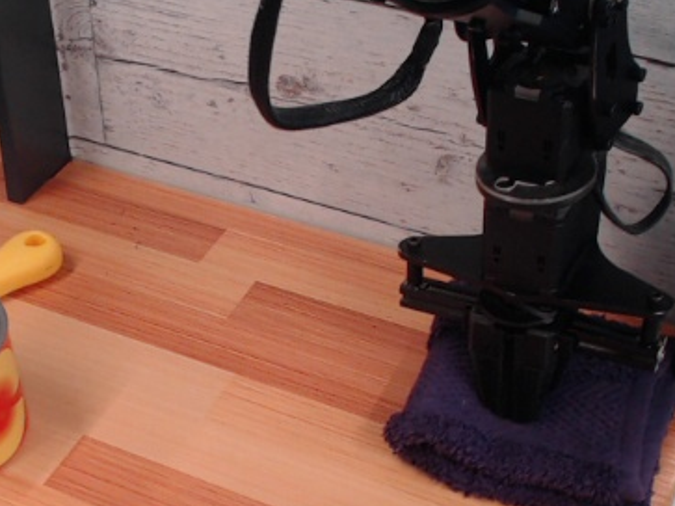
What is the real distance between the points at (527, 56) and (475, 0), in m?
0.073
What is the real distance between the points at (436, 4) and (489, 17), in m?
0.021
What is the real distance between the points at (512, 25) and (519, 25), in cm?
0.2
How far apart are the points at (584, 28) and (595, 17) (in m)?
0.007
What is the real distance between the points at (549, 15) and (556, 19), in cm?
0.2
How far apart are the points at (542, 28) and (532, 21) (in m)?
0.008
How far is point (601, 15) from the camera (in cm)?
33.1
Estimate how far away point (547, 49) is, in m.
0.322
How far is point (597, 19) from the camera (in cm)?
33.1
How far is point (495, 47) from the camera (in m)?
0.349
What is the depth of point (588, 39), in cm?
33.1
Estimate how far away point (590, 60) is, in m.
0.341
